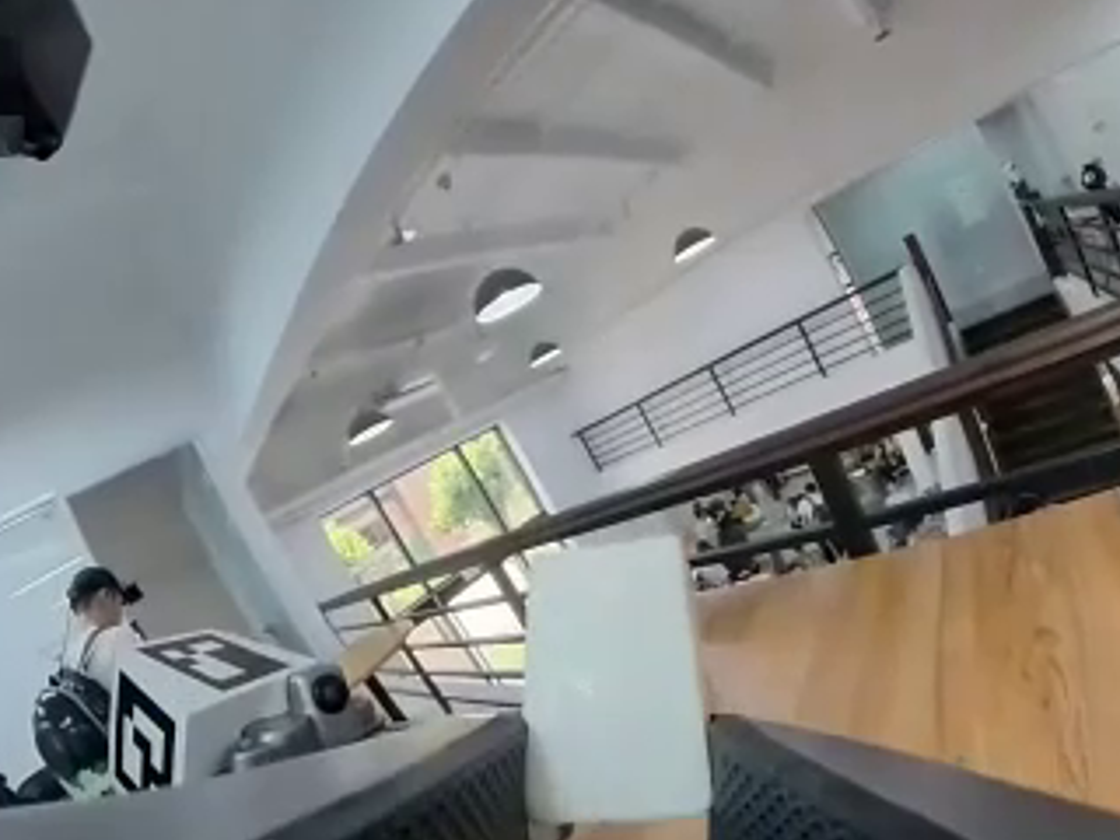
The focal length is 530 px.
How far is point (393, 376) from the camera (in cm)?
535.6
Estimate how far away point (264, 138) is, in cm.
153.2
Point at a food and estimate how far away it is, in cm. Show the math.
Location: (621, 684)
Endpoints: (521, 683), (703, 675)
Apparent size = sqrt((703 - 521)**2 + (683 - 675)**2) = 182 px
True size ~ 3.9 cm
Depth = focal length * true size / apparent size = 530 * 3.9 / 182 = 11.4 cm
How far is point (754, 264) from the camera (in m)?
5.61
